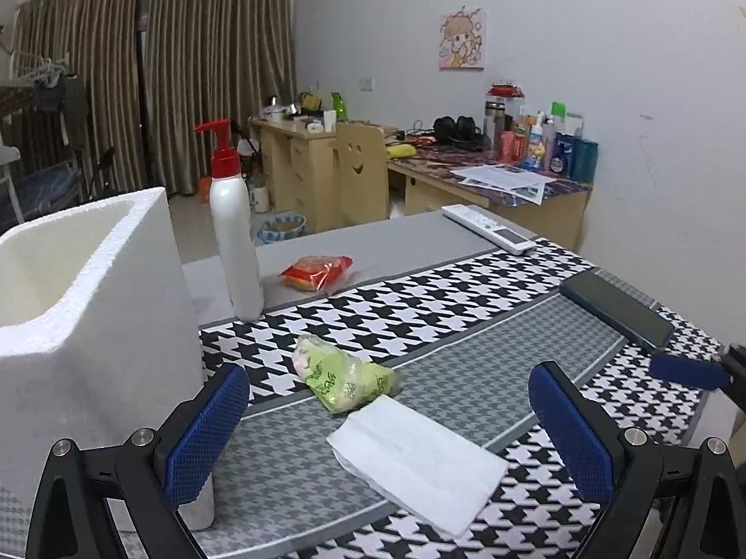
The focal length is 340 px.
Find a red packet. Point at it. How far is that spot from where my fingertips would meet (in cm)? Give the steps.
Where the fingertips would meet: pixel (387, 354), depth ≈ 13.1 cm
Red packet: pixel (317, 270), depth ≈ 37.9 cm
Ahead = object depth − fingertip depth = 37.9 − 13.1 = 24.8 cm
Right of the fingertips ≈ -8.0 cm
Down from the fingertips ≈ -3.0 cm
Total distance = √(ahead² + right² + down²) = √(24.8² + (-8.0)² + (-3.0)²) = 26.2 cm
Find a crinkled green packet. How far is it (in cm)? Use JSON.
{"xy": [344, 376], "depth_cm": 23.4}
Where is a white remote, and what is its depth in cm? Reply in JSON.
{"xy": [488, 227], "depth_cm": 52.2}
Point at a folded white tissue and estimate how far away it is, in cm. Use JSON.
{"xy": [418, 461], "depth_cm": 19.2}
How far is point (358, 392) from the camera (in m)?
0.229
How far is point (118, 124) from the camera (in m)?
2.399
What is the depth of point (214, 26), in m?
2.508
